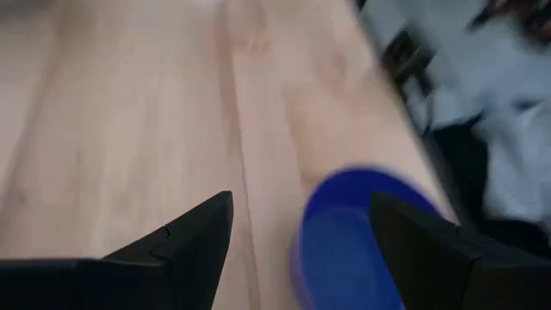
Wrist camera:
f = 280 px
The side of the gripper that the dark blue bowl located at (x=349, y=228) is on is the right.
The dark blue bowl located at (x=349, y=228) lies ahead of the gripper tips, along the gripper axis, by 0.099 meters.
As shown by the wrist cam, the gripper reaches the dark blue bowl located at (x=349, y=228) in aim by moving down.
